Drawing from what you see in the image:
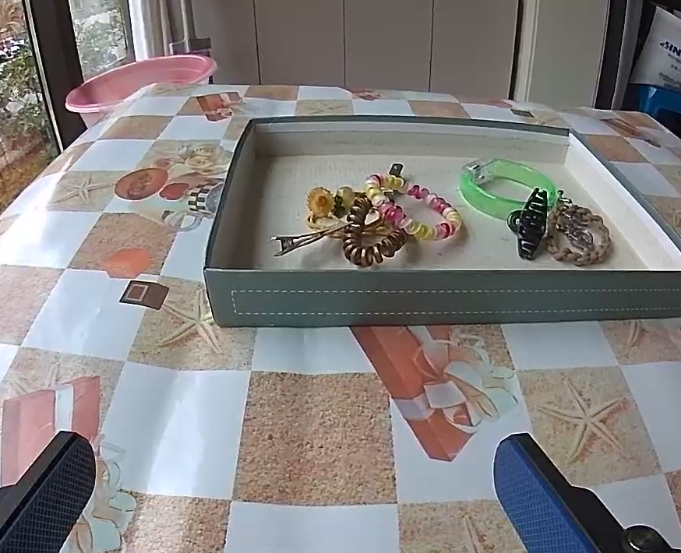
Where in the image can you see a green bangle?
(502, 181)

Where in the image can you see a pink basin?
(140, 80)

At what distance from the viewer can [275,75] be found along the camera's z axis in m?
1.529

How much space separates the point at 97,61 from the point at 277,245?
4.409 ft

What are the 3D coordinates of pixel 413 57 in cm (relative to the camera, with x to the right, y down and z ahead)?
(25.5, -73.1, 148.1)

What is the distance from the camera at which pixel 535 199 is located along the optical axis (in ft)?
0.922

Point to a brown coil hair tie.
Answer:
(370, 241)

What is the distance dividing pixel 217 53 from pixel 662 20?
1.560m

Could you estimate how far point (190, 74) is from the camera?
3.835 feet

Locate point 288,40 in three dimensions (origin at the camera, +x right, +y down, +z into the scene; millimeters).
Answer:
(-156, -783, 1449)

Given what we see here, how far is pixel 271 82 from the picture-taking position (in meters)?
1.546

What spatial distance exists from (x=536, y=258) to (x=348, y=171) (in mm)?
163

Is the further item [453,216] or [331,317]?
[453,216]

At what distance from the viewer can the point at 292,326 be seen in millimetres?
240

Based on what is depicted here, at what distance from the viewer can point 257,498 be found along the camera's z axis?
167 mm

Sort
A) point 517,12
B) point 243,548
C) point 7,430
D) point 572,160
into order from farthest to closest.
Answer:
point 517,12 > point 572,160 > point 7,430 > point 243,548

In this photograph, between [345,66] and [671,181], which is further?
[345,66]

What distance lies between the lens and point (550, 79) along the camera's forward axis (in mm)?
1375

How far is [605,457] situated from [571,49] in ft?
4.988

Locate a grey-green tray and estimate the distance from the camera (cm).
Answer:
[452, 304], 23.4 cm

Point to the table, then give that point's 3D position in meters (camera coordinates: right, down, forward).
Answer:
(312,450), at (-0.011, 0.070, 0.186)

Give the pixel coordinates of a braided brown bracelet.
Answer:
(580, 239)

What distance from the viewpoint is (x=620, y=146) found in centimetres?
46.1
